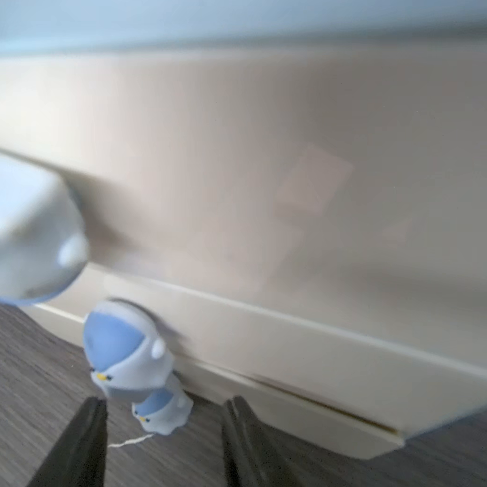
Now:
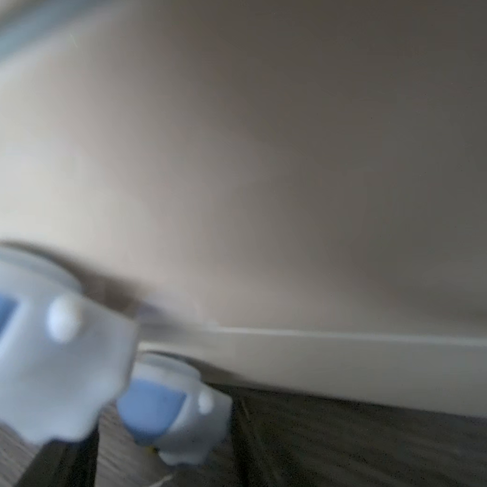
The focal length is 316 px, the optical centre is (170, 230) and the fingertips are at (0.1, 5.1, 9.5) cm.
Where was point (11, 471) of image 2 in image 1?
[28, 413]
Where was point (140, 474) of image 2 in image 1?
[129, 430]
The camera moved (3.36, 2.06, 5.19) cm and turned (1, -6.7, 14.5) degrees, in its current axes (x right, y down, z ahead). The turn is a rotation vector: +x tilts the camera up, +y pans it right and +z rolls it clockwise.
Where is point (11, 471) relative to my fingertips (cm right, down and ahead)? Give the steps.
In image 1: (28, 413)
Lens distortion: small
Without the rotation = (28, 413) rotated by (-1, 6.7, -14.5) degrees = (118, 438)
Disparity in x = 118 - 11 = 107 px
Pixels from centre = 118 - 170 = -52 px
Depth = (focal length * move right - pixels from centre * move ahead) / disparity = (316 * 3.36 - (-52) * 5.19) / 107 = (1061.76 - (-269.88)) / 107 = 1331.64 / 107 = 12.4 cm
Right of the camera ~ -6.2 cm
Down from the camera ~ 8.8 cm
From the fingertips = (right, down, depth) - fingertips = (-6.2, 8.8, 12.4) - (0.1, 5.1, 9.5) = (-6.3, 3.7, 2.9) cm
Would the fingertips close on that exact spot? no
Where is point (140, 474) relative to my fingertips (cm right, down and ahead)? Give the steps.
In image 1: (129, 430)
Lens distortion: small
Without the rotation = (129, 430) rotated by (-1, 6.7, -14.5) degrees = (218, 437)
Disparity in x = 218 - 140 = 78 px
Pixels from centre = 218 - 170 = 48 px
Depth = (focal length * move right - pixels from centre * move ahead) / disparity = (316 * 3.36 - 48 * 5.19) / 78 = (1061.76 - 249.12) / 78 = 812.64 / 78 = 10.4 cm
Right of the camera ~ -1.0 cm
Down from the camera ~ 7.5 cm
From the fingertips = (right, down, depth) - fingertips = (-1.0, 7.5, 10.4) - (0.1, 5.1, 9.5) = (-1.1, 2.4, 0.9) cm
Would the fingertips close on that exact spot? no
